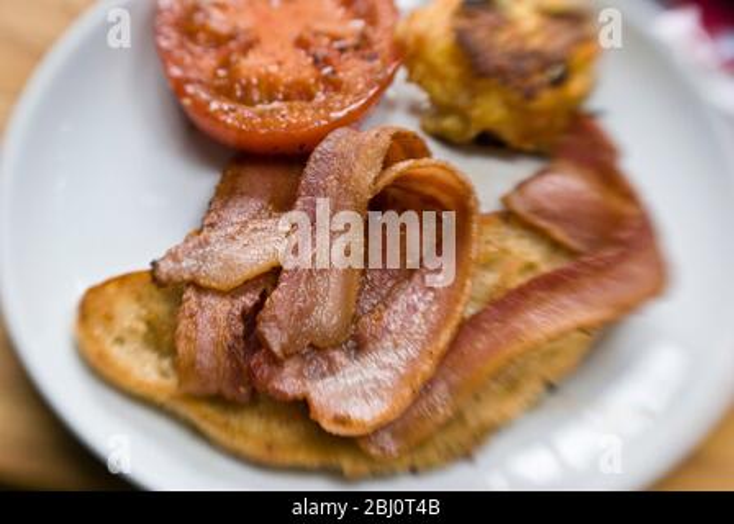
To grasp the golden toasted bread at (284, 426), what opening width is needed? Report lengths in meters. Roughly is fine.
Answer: Looks like 0.08 meters.
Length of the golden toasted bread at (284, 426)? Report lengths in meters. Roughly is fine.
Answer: Roughly 0.14 meters.
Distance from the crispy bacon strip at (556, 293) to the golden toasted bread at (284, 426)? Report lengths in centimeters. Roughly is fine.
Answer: 8 centimeters
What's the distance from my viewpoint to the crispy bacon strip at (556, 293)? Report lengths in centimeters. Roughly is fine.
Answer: Around 36 centimeters.
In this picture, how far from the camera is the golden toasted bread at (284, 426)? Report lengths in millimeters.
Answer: Depth: 347 millimeters.
